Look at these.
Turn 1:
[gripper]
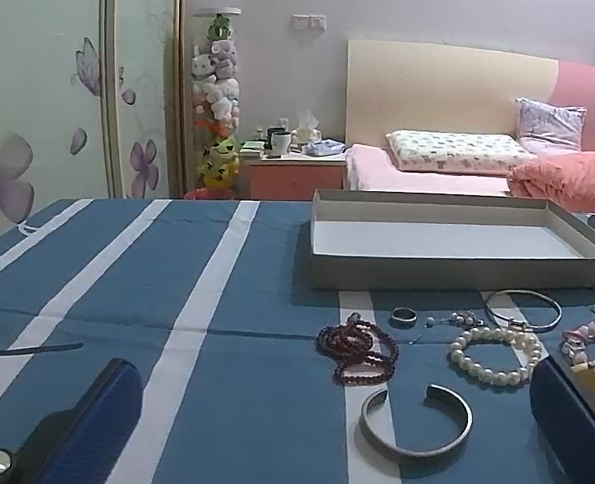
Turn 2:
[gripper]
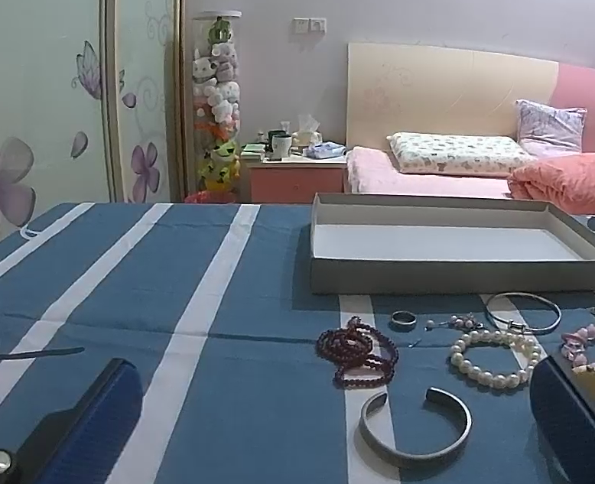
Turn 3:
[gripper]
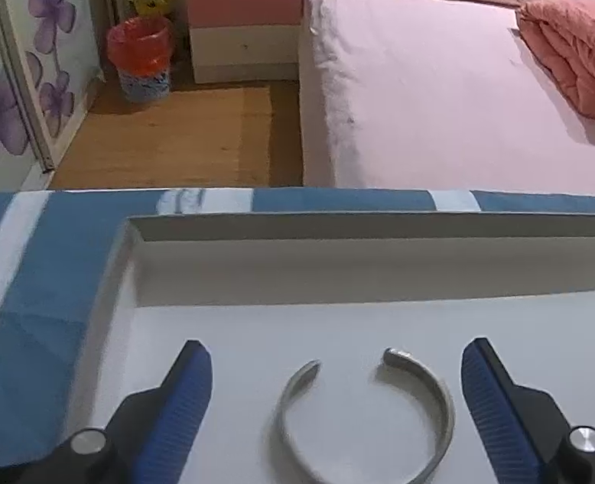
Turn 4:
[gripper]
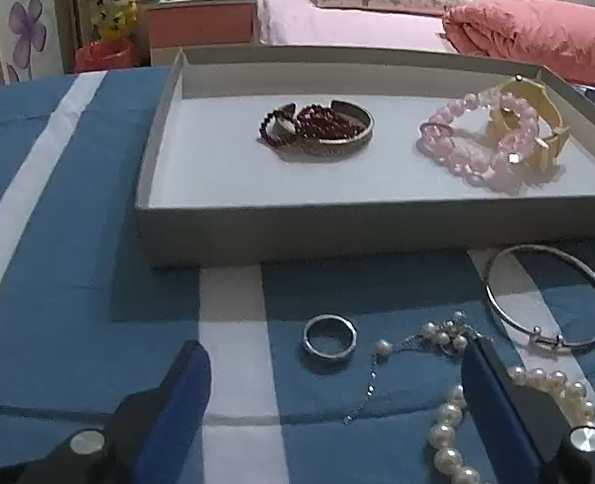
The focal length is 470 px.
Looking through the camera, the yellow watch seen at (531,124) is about 28 cm away.
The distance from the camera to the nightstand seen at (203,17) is 174 cm.
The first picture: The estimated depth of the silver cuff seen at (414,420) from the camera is 26 cm.
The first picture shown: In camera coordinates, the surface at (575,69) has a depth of 218 cm.
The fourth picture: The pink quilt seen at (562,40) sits 103 cm from the camera.
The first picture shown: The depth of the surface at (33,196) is 116 cm.
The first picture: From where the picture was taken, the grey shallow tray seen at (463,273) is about 40 cm away.
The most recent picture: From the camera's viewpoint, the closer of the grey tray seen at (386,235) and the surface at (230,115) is the grey tray seen at (386,235).
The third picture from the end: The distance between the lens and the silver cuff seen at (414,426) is 26 cm.
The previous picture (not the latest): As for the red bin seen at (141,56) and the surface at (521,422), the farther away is the red bin seen at (141,56).
